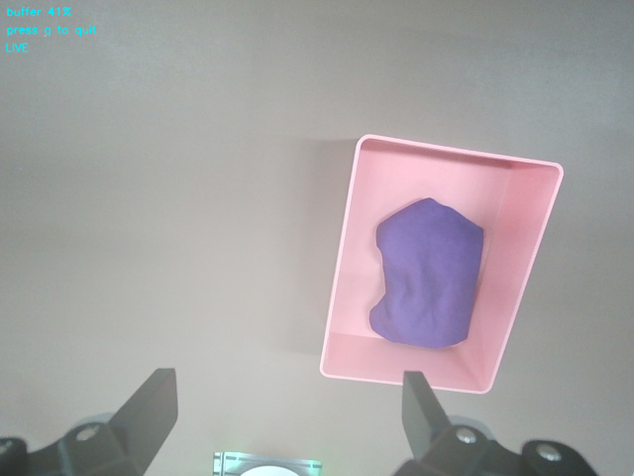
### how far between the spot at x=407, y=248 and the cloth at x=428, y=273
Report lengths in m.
0.051 meters

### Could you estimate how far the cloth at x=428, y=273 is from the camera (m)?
0.561 meters

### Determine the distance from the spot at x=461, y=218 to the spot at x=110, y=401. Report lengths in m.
0.647 meters

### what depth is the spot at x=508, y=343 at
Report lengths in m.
0.623 meters

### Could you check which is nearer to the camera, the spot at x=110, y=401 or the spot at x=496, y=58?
the spot at x=496, y=58

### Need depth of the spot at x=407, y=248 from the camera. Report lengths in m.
0.548 meters

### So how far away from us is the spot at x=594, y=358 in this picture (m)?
0.631 meters

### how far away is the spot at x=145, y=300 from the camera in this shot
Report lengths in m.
0.592 meters

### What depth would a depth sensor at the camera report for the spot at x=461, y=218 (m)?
0.549 meters

